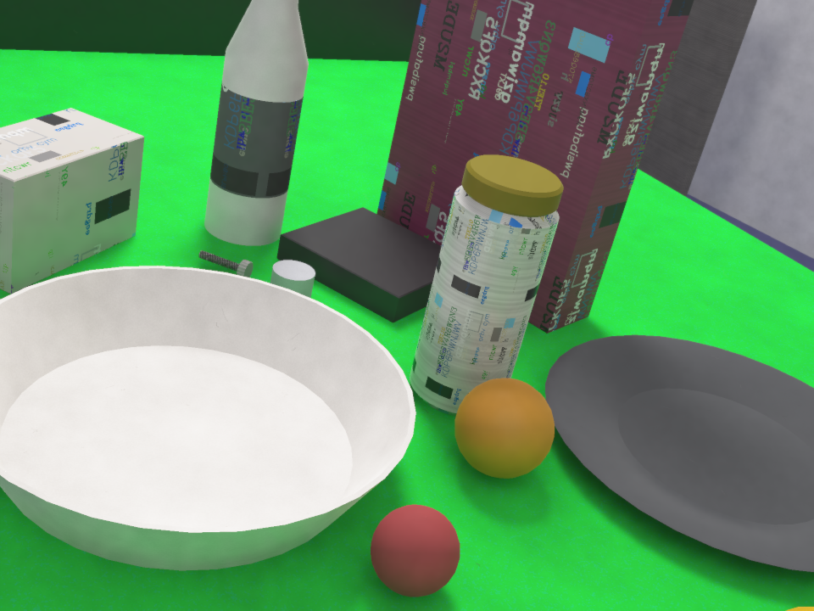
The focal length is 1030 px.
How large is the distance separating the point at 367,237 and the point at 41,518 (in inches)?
15.06

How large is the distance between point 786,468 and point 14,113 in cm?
70.3

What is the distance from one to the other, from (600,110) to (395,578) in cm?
35.9

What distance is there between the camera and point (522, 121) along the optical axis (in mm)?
730

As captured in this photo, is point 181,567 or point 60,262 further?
point 60,262

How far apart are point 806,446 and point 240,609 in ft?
1.344

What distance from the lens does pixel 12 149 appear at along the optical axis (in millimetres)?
655

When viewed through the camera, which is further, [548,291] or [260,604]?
[548,291]

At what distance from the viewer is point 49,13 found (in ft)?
3.494

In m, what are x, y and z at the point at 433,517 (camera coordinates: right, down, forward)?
(0.013, 0.099, 0.481)

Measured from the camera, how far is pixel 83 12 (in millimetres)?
1084

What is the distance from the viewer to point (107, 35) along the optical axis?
1110 millimetres

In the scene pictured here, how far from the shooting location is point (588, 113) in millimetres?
692

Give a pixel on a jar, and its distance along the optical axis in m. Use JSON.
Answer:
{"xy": [485, 277], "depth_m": 0.585}

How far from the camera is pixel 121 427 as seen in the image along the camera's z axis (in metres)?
0.553

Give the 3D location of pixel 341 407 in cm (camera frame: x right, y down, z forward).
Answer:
(-3.9, 6.0, 60.4)

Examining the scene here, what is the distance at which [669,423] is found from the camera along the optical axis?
2.213 feet

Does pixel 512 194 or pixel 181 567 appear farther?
pixel 512 194
